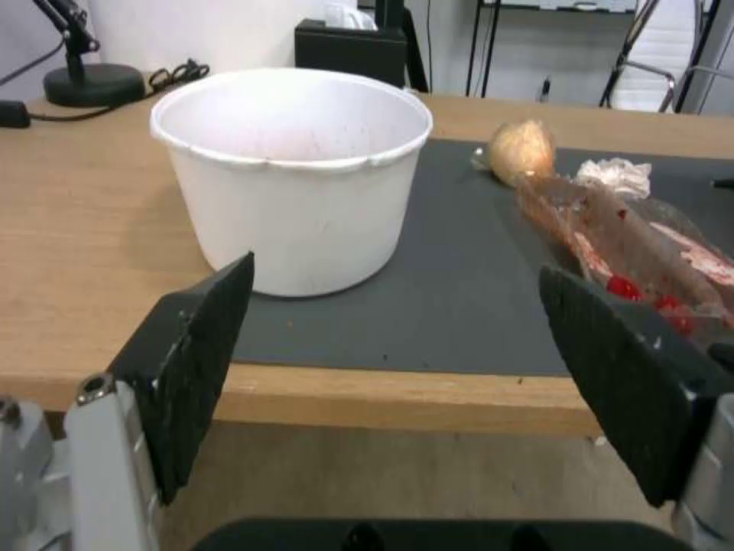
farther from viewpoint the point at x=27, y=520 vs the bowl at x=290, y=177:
the bowl at x=290, y=177
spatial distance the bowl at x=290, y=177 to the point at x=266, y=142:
19.9 centimeters
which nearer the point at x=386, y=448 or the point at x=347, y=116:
the point at x=347, y=116
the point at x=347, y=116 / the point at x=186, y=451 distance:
36.9 centimeters
